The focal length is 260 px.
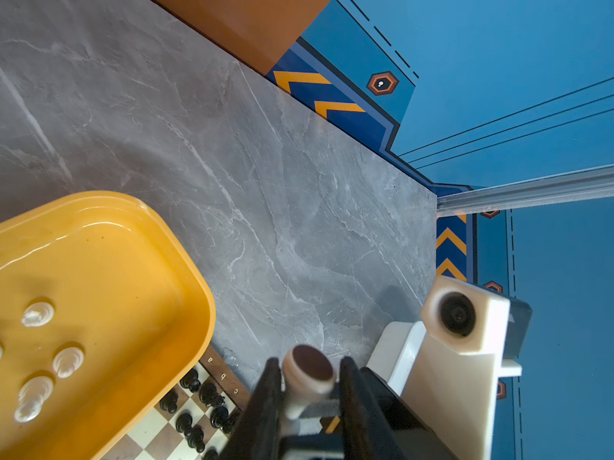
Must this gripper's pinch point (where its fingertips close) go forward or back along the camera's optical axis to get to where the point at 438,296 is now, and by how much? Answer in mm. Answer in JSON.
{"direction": "forward", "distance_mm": 48}

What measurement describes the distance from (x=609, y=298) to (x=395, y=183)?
442mm

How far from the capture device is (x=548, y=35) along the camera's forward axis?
0.288 m

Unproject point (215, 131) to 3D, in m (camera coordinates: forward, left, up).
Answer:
(0.335, 0.117, 0.119)

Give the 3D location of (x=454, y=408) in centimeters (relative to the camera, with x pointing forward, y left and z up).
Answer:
(13.4, -7.7, -8.7)

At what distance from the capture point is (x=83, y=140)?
0.253 meters

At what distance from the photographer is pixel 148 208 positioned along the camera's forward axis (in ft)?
0.737

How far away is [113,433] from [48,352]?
9.0cm

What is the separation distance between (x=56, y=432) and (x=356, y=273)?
40.3 cm

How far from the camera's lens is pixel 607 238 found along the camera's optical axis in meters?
0.493

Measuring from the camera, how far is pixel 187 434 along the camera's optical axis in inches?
10.76

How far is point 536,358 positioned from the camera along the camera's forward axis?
533 millimetres

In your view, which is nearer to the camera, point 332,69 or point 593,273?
point 332,69

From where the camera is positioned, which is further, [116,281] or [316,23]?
[316,23]

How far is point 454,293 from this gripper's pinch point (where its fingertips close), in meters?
0.089

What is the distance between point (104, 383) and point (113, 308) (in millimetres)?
63

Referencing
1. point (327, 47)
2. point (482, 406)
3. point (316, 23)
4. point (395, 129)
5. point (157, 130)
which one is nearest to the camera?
point (482, 406)

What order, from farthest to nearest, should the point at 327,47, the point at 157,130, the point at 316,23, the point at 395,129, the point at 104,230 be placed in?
1. the point at 395,129
2. the point at 327,47
3. the point at 316,23
4. the point at 157,130
5. the point at 104,230

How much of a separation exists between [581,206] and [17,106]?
2.906 ft

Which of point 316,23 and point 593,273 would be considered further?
point 593,273

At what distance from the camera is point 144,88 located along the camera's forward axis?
289 mm

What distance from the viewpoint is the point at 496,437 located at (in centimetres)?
55.2

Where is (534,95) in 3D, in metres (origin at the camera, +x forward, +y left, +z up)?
(0.367, -0.333, 0.184)

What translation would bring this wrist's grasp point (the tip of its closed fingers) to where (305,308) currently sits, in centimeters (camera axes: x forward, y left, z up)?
(30.6, 0.3, -6.4)

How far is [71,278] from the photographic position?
238mm

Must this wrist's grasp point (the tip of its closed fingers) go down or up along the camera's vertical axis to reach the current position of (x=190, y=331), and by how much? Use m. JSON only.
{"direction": "down", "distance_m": 0.046}

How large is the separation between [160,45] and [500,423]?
0.871 metres
